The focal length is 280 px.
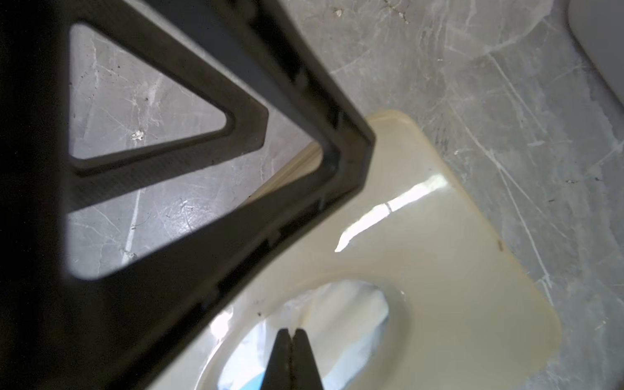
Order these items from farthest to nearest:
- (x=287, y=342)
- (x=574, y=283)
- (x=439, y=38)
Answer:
(x=574, y=283), (x=439, y=38), (x=287, y=342)

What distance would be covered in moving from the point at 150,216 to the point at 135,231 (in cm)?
1.6

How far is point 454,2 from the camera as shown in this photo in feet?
0.626

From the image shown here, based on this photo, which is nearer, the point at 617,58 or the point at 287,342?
the point at 287,342

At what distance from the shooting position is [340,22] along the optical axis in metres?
0.188

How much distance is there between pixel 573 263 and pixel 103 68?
351 mm

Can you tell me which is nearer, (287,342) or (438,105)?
(287,342)

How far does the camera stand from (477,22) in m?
0.193

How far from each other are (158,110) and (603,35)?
298 mm

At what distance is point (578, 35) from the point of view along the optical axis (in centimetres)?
19.5

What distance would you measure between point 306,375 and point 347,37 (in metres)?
0.185

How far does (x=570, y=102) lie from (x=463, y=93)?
0.070m

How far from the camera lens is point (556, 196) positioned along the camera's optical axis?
207mm

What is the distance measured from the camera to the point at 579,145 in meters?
0.204

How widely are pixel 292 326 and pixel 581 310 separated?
8.30 inches

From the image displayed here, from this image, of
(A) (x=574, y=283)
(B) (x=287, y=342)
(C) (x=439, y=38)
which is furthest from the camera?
(A) (x=574, y=283)

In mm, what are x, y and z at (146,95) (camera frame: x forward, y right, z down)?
(185, -117, -65)

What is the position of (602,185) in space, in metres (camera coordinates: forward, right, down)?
(0.208, 0.194, -0.006)

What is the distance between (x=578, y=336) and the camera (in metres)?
0.217

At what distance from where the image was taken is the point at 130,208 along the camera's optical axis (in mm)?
193

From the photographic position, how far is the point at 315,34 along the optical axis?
0.616ft

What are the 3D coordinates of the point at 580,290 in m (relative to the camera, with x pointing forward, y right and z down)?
(0.214, 0.183, 0.061)

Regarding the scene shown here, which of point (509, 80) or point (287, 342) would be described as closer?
point (287, 342)
